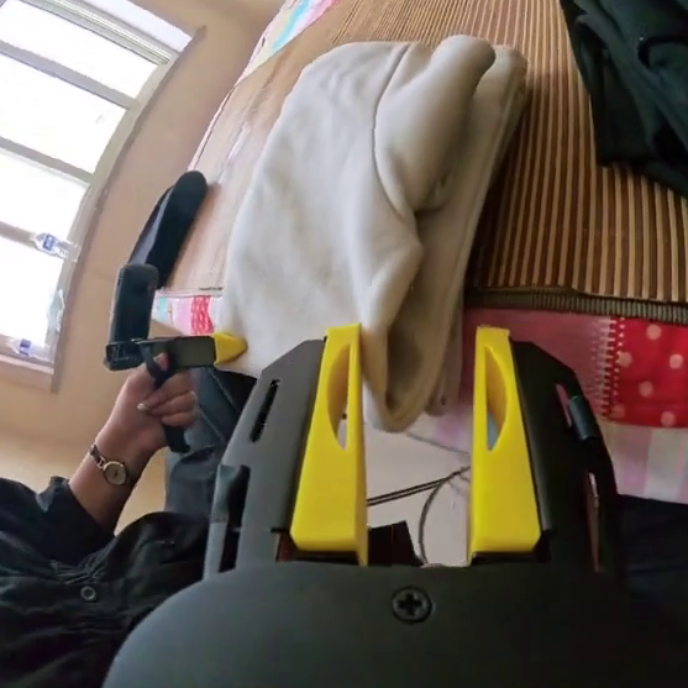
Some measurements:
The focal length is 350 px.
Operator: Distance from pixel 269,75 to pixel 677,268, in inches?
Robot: 51.1 inches.
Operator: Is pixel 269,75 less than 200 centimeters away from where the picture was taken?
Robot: Yep.
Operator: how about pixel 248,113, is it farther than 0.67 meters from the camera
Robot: Yep.
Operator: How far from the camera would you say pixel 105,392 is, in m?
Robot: 1.740 meters.
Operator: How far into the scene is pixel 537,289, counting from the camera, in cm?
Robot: 22.9 centimeters.
